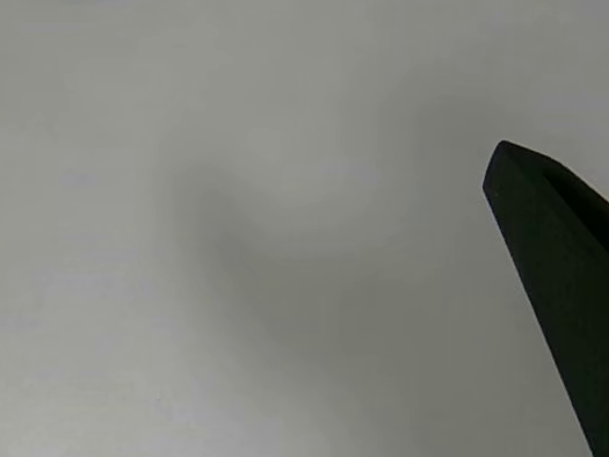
viewer distance to the spot at pixel (458, 167) - 28.8 cm
the spot at pixel (211, 67) distance from the spot at pixel (458, 167) - 9.8 cm
the spot at pixel (71, 288) depth value - 27.1 cm
range to the spot at pixel (442, 129) - 29.1 cm
distance between the spot at pixel (442, 129) and the spot at pixel (282, 19) - 7.3 cm
the spot at pixel (151, 444) distance from lens - 26.3 cm
the spot at pixel (211, 67) camera range - 29.0 cm
camera-to-spot at pixel (282, 19) distance - 29.5 cm
